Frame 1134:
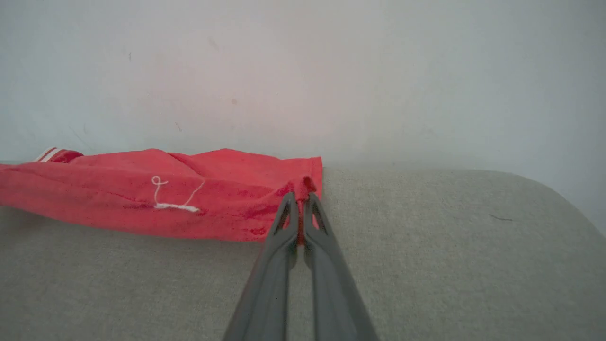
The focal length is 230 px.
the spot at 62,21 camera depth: 0.315 m
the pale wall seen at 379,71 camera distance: 0.304 m
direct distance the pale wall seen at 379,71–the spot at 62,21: 0.456 m
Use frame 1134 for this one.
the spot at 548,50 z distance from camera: 0.255 m
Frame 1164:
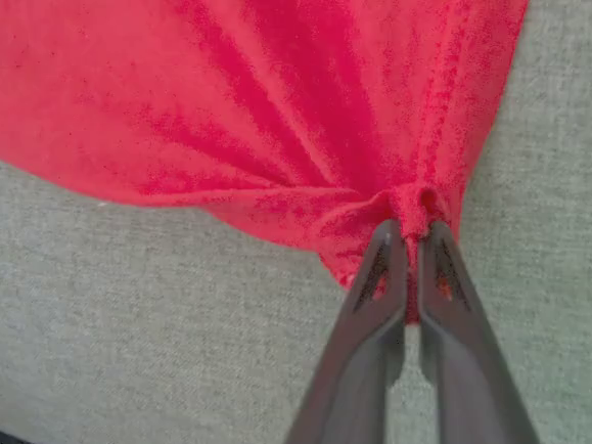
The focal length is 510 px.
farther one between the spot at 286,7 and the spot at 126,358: The spot at 126,358
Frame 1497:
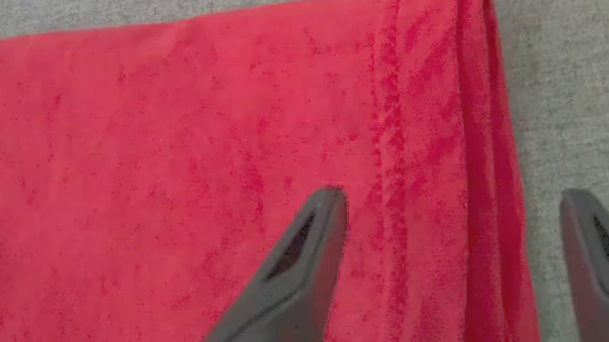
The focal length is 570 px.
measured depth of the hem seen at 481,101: 0.110 m
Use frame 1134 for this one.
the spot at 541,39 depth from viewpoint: 0.249 m
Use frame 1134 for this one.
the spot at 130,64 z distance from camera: 0.347 m
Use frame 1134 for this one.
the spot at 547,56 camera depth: 0.259 m
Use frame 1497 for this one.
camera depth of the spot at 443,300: 0.107 m
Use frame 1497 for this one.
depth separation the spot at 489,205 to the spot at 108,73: 0.045 m
